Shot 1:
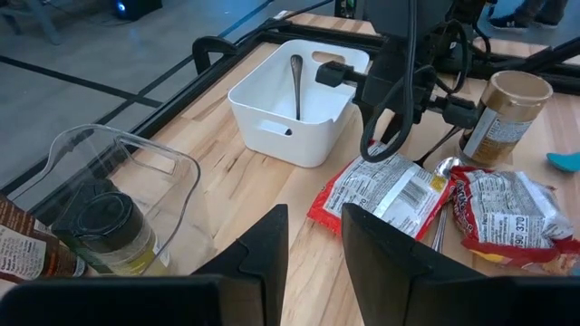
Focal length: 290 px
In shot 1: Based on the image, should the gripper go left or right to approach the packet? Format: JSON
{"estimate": "right"}
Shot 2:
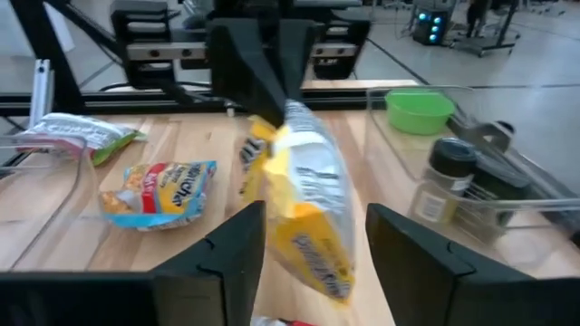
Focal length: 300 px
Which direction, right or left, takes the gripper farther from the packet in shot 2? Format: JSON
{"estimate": "right"}
